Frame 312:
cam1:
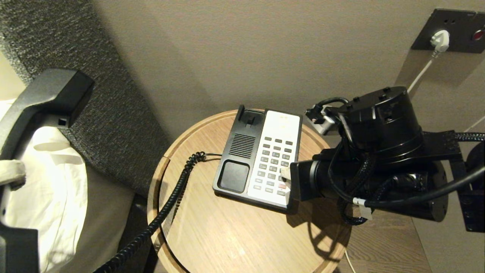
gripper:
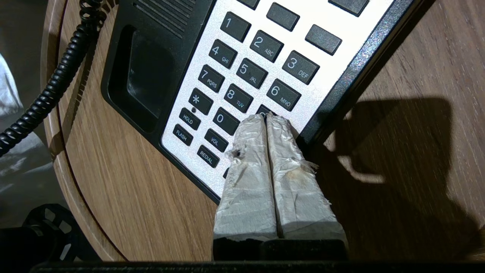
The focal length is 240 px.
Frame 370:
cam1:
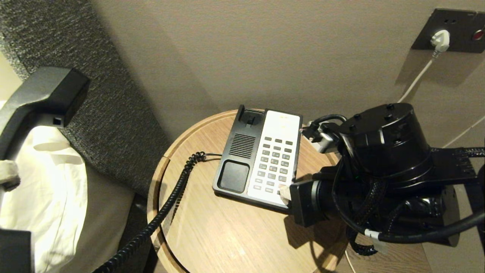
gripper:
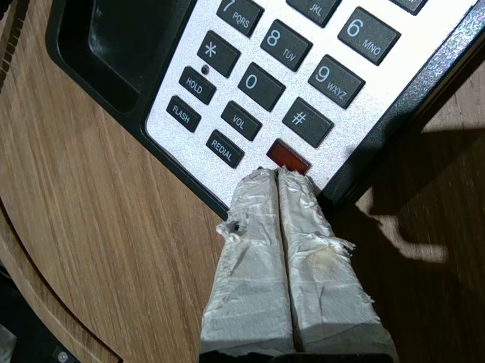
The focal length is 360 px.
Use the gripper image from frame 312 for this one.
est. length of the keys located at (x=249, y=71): 1.4 cm
